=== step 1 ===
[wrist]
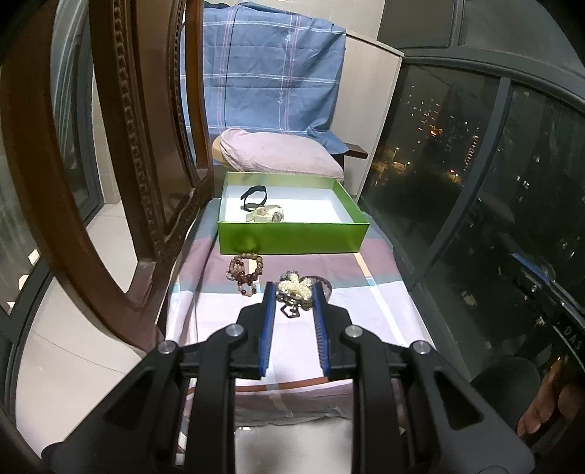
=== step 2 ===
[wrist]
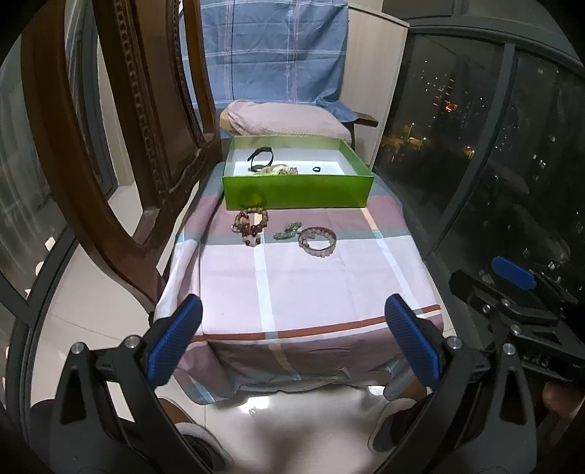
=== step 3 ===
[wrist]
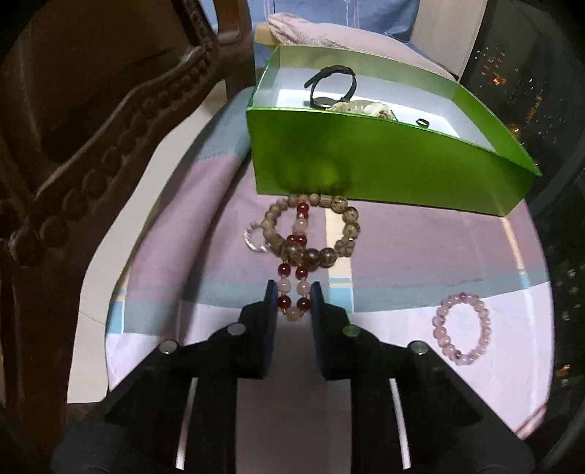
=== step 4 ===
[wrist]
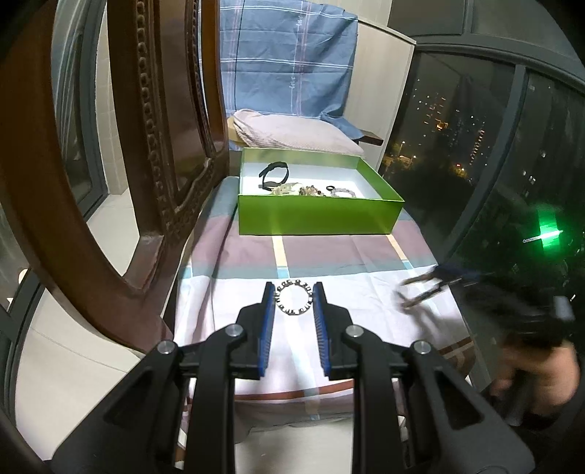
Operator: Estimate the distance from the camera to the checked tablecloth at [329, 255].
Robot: 33.3 centimeters.
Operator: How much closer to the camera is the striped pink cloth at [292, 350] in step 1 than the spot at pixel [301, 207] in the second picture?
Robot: 15.1 centimeters.
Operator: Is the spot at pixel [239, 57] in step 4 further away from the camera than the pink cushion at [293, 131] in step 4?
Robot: Yes.
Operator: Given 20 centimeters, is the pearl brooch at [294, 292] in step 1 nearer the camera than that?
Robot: Yes.
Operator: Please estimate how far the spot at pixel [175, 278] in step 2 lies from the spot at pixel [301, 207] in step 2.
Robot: 25.9 centimeters.
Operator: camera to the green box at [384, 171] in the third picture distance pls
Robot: 14.0 centimeters.
